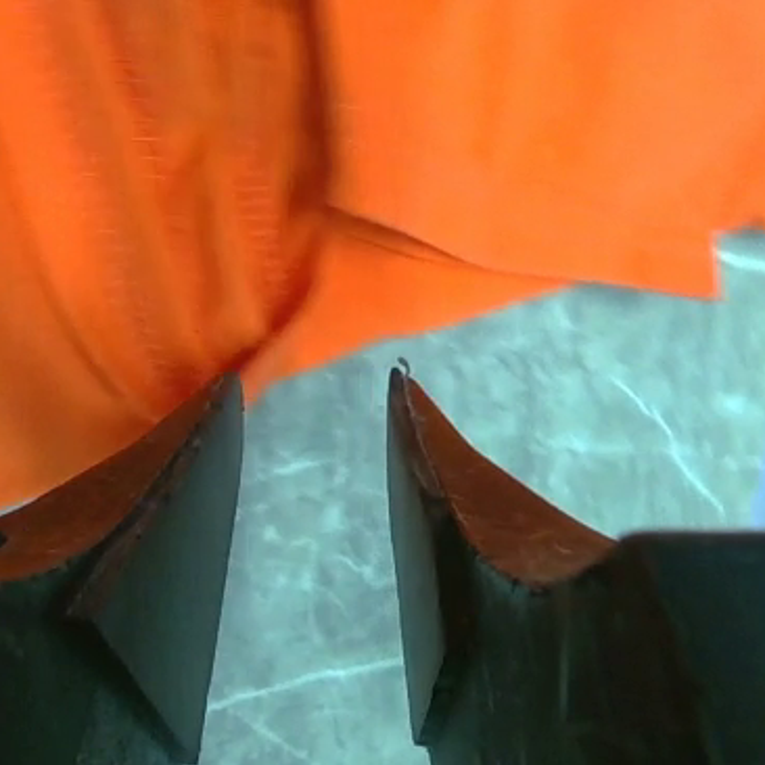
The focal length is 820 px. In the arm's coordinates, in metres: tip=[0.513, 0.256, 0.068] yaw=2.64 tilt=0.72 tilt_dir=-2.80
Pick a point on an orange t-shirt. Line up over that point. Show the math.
Orange t-shirt: at (70, 107)
Where the gripper would land: (244, 336)
Gap right in the image ≈ -0.030 m
Gap up in the image ≈ 0.050 m
Image right, in the arm's axes = (cos(yaw), sin(yaw)) = (cos(2.64), sin(2.64)) = (-0.877, 0.481)
Image up, in the arm's axes = (-sin(yaw), cos(yaw)) = (-0.481, -0.877)
Move = gap right × image right + gap up × image up = -0.030 × (-0.877, 0.481) + 0.050 × (-0.481, -0.877) = (0.002, -0.058) m
Goal = tip + move = (0.513, 0.256) + (0.002, -0.058) = (0.515, 0.198) m
Distance to move = √(0.002² + (-0.058)²) = 0.058 m
Lined up before moving (within 0.02 m)? 0.058 ≥ 0.02, so no
